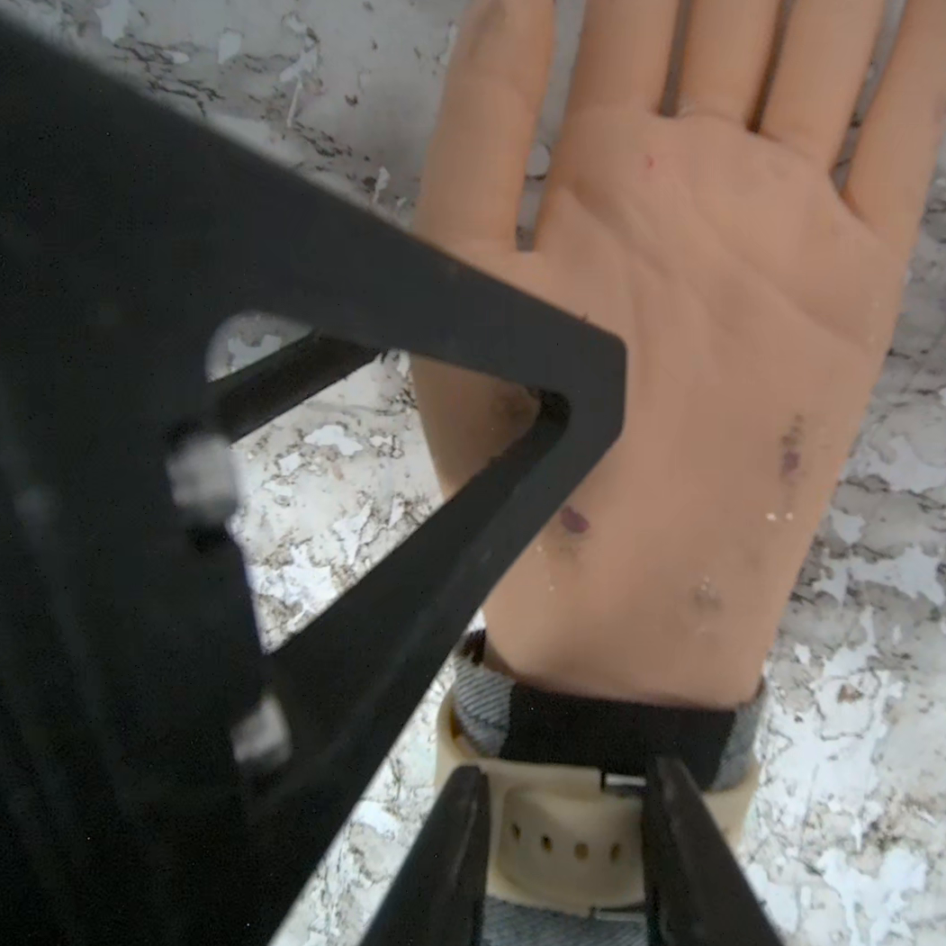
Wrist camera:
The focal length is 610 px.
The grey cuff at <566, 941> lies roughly two centimetres from the fingertips.
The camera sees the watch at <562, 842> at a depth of nine centimetres.
